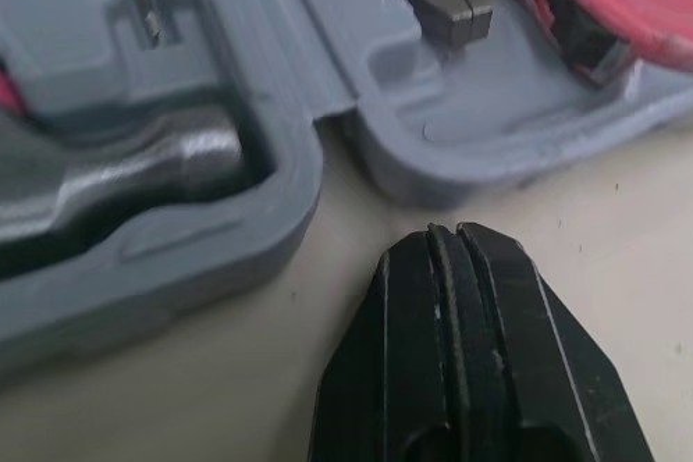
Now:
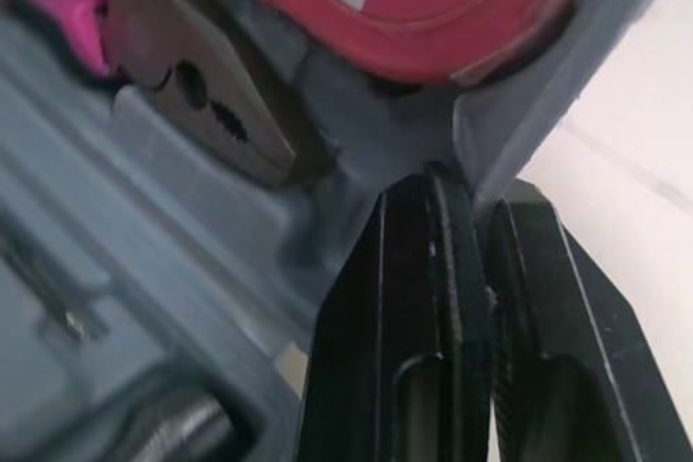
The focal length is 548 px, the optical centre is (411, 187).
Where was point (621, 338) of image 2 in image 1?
on the gripper
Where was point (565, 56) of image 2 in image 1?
moved
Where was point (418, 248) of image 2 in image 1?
on the gripper
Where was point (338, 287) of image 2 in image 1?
on the gripper
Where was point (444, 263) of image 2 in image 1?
on the gripper
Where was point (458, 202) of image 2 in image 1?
on the gripper
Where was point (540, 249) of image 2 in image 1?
on the gripper
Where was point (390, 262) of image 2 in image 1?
on the gripper
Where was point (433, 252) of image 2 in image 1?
on the gripper
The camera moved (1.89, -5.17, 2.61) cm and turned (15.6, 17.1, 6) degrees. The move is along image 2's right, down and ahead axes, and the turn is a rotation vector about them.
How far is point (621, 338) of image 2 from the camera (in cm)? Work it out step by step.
In image 1: it moves with the camera, so can't triangulate
Estimated depth ≈ 6.0 cm
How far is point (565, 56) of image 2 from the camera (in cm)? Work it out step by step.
In image 1: it moved, so can't triangulate
Estimated depth ≈ 6.7 cm
